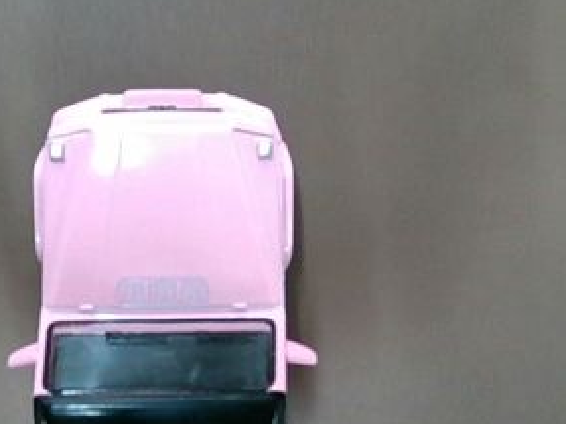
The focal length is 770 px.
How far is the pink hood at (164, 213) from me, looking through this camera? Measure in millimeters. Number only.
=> 134
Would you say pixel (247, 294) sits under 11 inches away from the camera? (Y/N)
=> Y
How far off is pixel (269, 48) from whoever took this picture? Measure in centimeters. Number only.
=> 16.5
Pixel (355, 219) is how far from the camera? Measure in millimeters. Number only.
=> 173
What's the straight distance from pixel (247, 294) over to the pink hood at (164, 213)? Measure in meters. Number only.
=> 0.021
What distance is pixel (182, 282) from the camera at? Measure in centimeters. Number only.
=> 13.3
